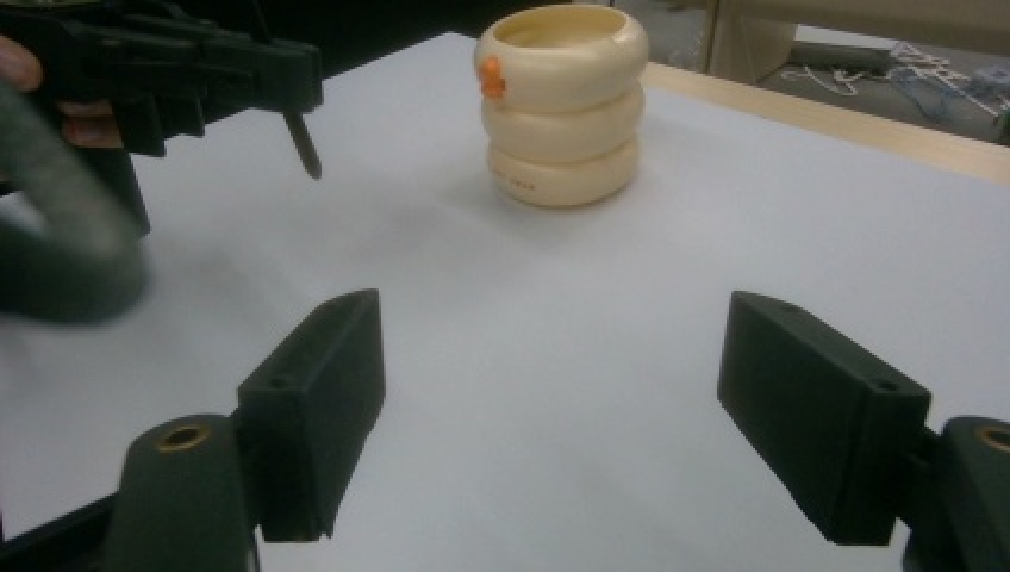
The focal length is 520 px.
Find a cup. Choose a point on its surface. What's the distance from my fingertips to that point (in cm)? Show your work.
Where the fingertips would meet: pixel (545, 315), depth: about 11.2 cm
Cup: pixel (563, 101), depth: about 28.3 cm
Ahead = object depth - fingertip depth = 28.3 - 11.2 = 17.1 cm
Right of the fingertips: about 2.4 cm
Down from the fingertips: about -10.7 cm
Total distance = sqrt(ahead^2 + right^2 + down^2) = sqrt(17.1^2 + 2.4^2 + (-10.7)^2) = 20.3 cm
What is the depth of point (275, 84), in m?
0.203
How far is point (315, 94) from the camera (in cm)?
21.1
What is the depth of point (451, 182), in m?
0.373
